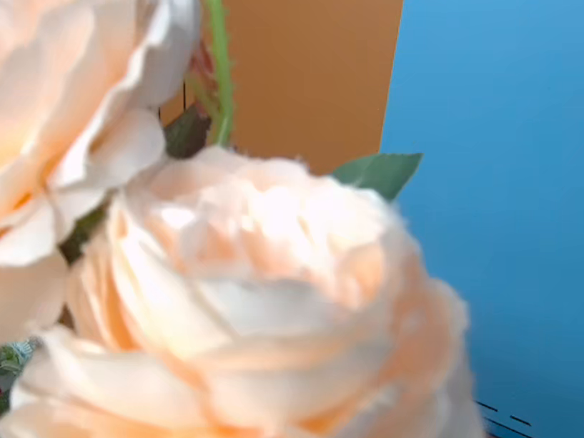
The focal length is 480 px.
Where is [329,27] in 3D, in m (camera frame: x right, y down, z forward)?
(0.025, -0.137, 0.405)

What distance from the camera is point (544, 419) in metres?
0.406

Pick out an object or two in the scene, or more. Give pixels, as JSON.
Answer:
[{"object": "blooms", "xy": [224, 351]}]

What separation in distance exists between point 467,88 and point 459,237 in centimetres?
10.3

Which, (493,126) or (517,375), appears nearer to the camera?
(493,126)

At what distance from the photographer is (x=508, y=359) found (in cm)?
40.8

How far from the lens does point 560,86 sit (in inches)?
13.55

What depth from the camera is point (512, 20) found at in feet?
1.139

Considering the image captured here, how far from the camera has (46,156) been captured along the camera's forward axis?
0.206 feet

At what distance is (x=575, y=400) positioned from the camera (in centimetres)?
39.1

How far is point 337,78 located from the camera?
0.415 meters

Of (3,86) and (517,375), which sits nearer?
(3,86)

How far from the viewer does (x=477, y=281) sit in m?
0.404

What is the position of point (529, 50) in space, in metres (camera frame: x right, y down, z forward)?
(0.147, -0.097, 0.347)

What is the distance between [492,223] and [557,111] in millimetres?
79

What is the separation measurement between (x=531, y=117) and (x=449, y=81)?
0.190ft

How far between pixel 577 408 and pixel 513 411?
1.78 inches
